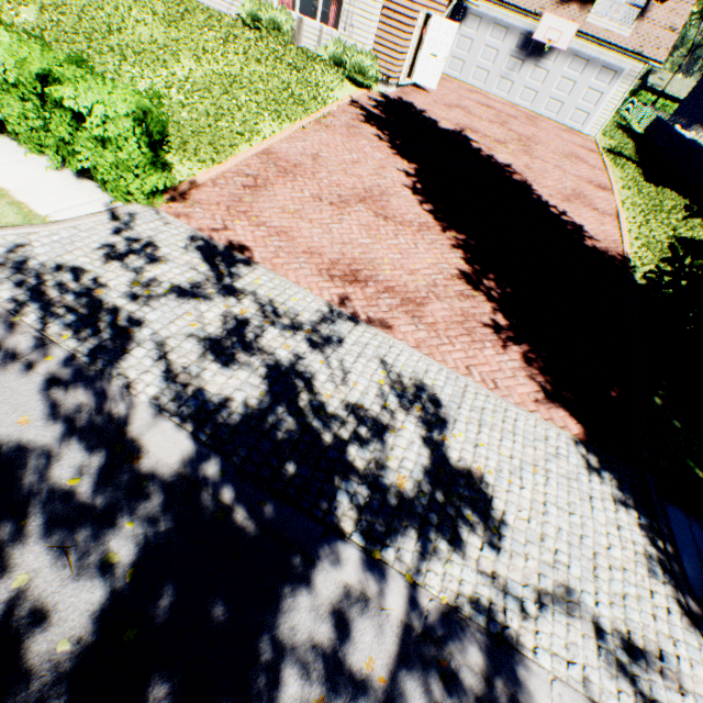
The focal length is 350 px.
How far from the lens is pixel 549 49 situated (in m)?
17.9

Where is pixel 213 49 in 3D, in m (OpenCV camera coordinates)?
(-4.64, -10.15, 11.84)

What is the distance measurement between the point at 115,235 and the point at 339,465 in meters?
5.35

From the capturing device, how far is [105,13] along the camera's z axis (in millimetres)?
11906

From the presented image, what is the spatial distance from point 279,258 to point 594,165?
1564 centimetres

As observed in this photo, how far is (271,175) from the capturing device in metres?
8.46

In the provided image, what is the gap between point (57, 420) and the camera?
380 cm

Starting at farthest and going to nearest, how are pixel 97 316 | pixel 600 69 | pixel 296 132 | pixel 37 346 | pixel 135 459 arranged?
pixel 600 69
pixel 296 132
pixel 97 316
pixel 37 346
pixel 135 459

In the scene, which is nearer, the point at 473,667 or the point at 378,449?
the point at 473,667

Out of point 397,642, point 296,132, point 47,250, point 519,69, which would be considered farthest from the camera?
point 519,69

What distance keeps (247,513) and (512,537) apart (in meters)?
3.14

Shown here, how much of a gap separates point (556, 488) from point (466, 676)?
8.80ft

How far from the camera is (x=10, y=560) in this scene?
297cm

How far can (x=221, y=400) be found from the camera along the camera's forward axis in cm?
444

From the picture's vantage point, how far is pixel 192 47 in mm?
11734

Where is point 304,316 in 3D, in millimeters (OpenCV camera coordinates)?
(-783, -581, 5898)

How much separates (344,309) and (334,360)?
1.33 metres

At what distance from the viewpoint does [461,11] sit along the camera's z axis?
1847 cm

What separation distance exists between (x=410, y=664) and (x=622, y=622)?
261 cm

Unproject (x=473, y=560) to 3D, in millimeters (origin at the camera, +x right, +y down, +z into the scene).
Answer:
(1385, 2366, 3975)

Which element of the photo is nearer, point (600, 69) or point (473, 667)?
point (473, 667)

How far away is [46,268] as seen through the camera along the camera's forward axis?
16.8 feet
